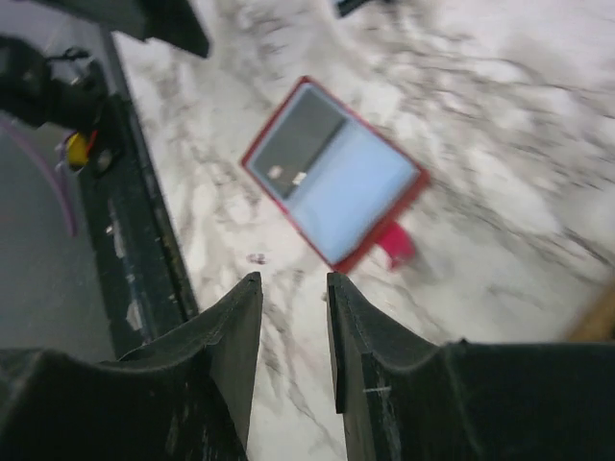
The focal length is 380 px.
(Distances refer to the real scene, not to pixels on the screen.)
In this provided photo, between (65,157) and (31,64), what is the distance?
0.172 meters

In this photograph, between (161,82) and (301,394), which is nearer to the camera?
(301,394)

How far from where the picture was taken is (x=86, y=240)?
52.4cm

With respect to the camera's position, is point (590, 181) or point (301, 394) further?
point (301, 394)

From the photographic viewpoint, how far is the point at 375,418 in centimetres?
5.5

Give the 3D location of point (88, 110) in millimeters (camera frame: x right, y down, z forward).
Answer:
(-309, -170, 518)

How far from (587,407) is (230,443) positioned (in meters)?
0.083

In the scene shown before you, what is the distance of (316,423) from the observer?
29.3 cm

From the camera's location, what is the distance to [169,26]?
0.968 ft

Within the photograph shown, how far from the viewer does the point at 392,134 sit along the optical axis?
0.952 ft

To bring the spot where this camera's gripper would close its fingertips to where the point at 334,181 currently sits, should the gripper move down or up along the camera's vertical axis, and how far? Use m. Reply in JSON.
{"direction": "up", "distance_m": 0.061}

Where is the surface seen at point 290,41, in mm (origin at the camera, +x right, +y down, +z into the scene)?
(-19, -185, 362)

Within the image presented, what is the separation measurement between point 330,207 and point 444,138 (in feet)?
0.320

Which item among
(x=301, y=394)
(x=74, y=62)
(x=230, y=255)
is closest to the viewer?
(x=301, y=394)

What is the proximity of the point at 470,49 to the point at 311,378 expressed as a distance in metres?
0.274

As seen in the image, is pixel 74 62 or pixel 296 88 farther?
pixel 74 62

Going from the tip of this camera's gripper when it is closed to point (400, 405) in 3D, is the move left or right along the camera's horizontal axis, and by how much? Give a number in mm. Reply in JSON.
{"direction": "right", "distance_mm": 17}

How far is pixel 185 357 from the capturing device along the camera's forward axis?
0.071 meters

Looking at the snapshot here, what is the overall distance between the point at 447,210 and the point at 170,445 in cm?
23.6

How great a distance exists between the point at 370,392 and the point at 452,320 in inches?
8.54

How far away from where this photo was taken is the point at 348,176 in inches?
11.49

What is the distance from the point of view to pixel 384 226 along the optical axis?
276 mm

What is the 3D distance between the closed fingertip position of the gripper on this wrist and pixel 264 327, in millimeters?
199

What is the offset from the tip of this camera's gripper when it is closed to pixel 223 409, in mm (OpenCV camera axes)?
(-14, 21, -64)

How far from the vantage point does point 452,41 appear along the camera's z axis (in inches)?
10.76

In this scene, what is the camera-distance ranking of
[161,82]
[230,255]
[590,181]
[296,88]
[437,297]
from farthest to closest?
[161,82] → [230,255] → [296,88] → [437,297] → [590,181]

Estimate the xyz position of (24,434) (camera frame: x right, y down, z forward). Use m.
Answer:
(-0.025, 0.018, 0.033)
